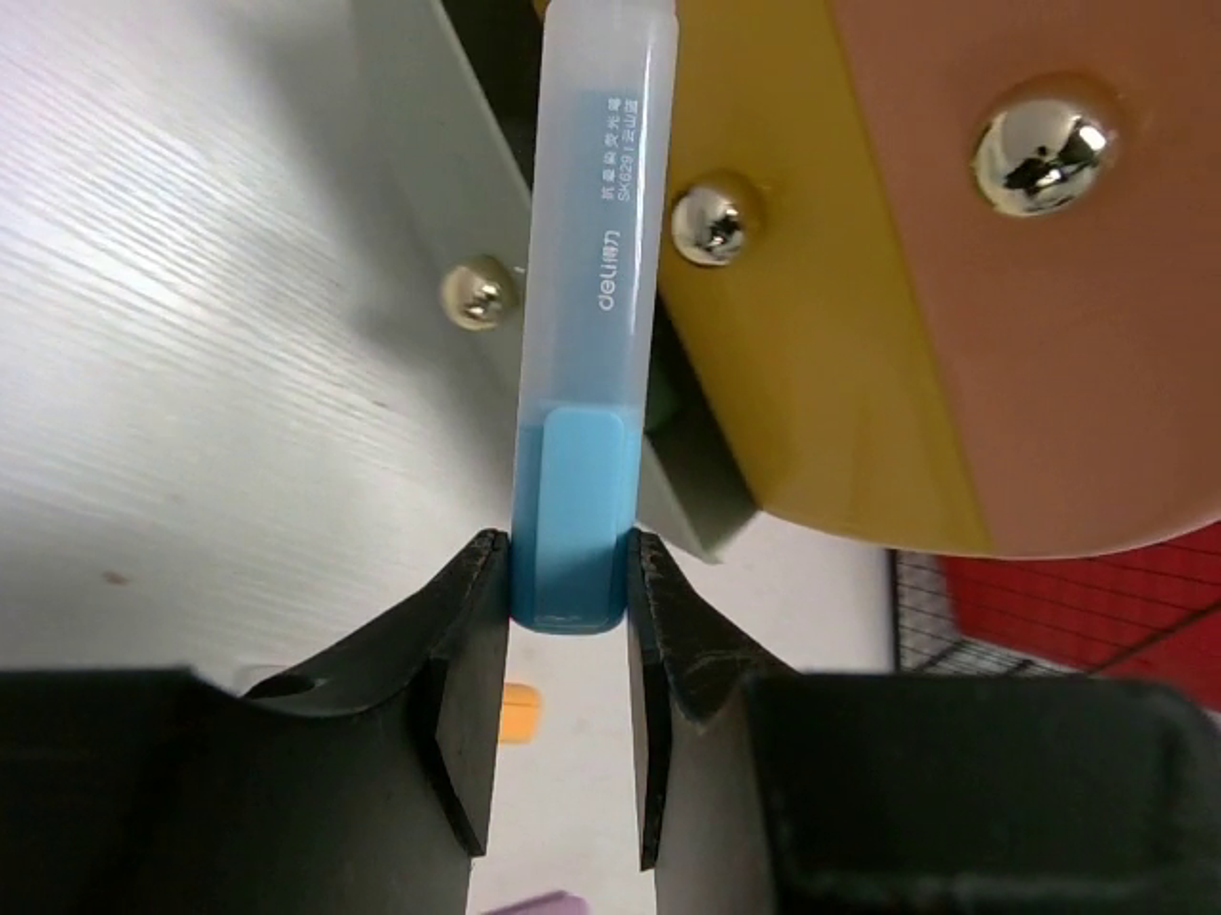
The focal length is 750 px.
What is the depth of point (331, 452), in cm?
26.6
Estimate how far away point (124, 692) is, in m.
0.034
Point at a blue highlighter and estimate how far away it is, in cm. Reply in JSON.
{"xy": [592, 286], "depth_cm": 12.9}
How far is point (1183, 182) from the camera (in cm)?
11.8
